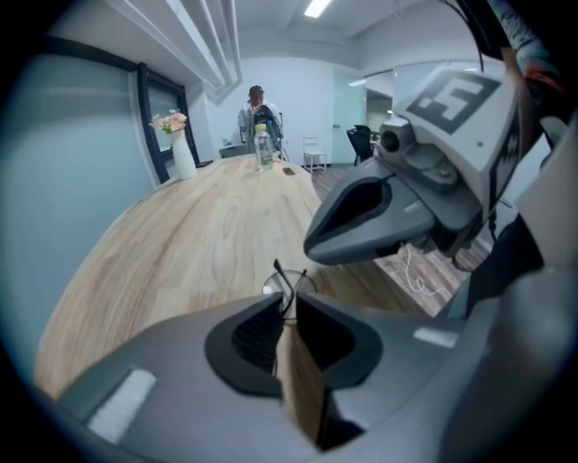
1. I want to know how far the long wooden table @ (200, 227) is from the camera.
Around 233 millimetres
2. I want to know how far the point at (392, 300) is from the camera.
Around 113 millimetres
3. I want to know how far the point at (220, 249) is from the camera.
Around 187 millimetres
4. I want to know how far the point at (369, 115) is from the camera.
Around 2864 millimetres
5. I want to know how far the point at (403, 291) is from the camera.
Around 119 millimetres
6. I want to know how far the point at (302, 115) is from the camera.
Around 2537 millimetres
